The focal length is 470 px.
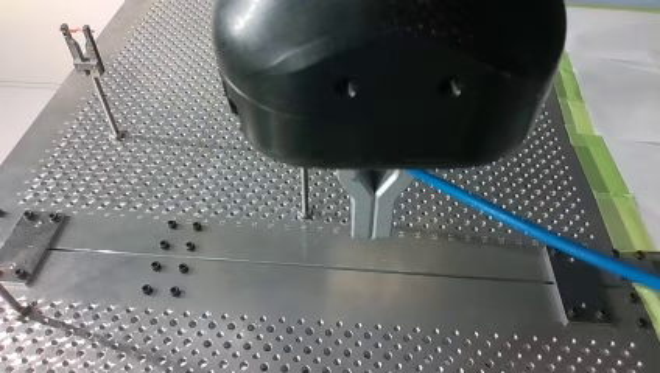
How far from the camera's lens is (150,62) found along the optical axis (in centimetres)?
80.2

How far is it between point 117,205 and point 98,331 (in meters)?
0.17

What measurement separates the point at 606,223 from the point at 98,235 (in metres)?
0.62

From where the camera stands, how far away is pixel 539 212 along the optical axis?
1.981 feet

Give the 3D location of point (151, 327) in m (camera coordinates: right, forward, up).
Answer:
(-0.187, 0.484, -0.129)

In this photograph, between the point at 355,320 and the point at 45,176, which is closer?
the point at 355,320

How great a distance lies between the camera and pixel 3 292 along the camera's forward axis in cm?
46.2

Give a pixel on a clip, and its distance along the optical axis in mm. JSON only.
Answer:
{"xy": [87, 67], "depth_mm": 583}

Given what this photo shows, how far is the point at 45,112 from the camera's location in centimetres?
70.7

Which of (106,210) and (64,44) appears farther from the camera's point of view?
(64,44)

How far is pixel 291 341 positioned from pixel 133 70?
0.55m

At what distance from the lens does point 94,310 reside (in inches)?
19.50

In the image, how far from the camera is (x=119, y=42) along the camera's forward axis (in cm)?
84.2

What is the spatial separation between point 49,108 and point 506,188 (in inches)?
26.56

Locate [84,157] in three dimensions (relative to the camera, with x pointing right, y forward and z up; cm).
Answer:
(-34.1, 64.6, 5.9)

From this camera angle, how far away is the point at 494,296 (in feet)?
1.71

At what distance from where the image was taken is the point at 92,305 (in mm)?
499

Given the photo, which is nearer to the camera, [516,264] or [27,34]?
[516,264]
